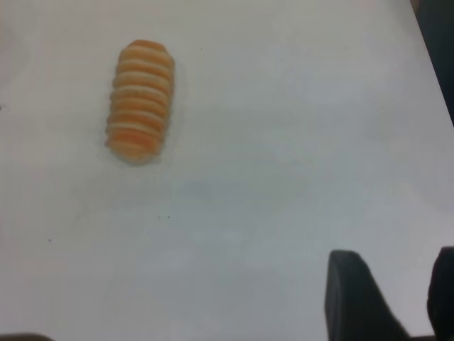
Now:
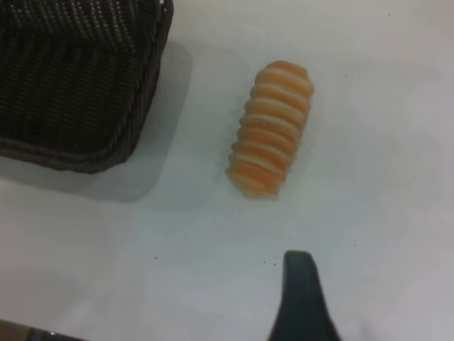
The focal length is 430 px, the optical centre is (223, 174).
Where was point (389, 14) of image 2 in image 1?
out of view
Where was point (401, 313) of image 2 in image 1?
[284, 232]
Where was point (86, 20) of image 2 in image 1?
out of view
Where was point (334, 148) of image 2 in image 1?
[203, 110]
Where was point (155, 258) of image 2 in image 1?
[49, 239]
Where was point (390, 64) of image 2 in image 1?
[236, 35]
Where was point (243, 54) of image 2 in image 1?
[105, 43]
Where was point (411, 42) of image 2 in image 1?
[250, 15]
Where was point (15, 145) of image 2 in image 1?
out of view
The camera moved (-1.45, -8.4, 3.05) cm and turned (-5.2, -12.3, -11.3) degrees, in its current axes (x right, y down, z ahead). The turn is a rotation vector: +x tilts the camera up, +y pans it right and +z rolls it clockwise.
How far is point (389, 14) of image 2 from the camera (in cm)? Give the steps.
Same point in image 1: out of view, so can't triangulate
Depth by eye ≈ 50.0 cm
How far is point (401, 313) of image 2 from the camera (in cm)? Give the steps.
Same point in image 1: (284, 232)
Lens distortion: small
Without the rotation = (284, 232) rotated by (5.2, 12.3, 11.3) degrees = (371, 215)
Parallax in y = 215 − 313 = -98 px
Pixels from centre = 215 − 174 = 41 px
Depth = (focal length × move down − pixels from centre × move ahead) / parallax = (430 × (-8.4) − 41 × 3.05) / (-98) = (-3612 − 125.05) / (-98) = -3737.05 / (-98) = 38.1 cm
